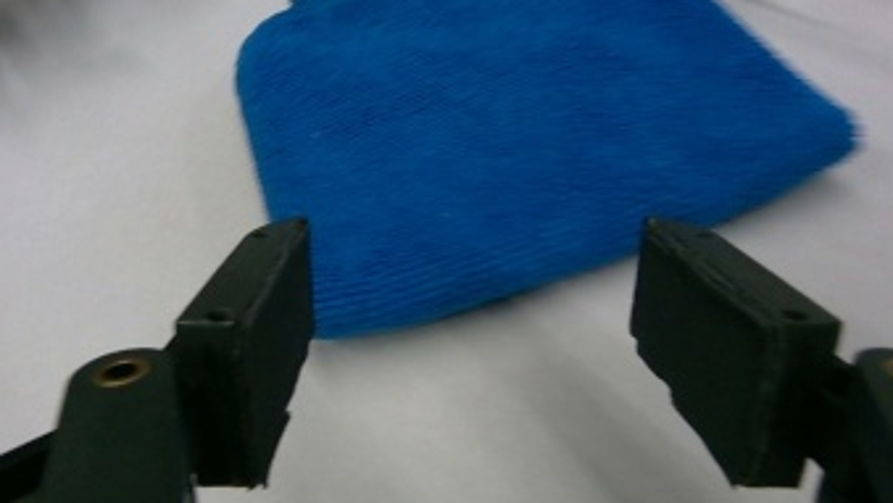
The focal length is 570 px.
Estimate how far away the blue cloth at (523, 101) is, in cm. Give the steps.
True size ≈ 15.6 cm
Edge pixels: (267, 198), (733, 23)
Size in the image = √((733 − 267)² + (198 − 23)²) = 498 px
Distance from the camera = focal length × true size / size in the image = 570 × 15.6 / 498 = 17.9 cm
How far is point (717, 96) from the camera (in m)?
0.165
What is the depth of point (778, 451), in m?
0.072
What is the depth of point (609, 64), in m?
0.184
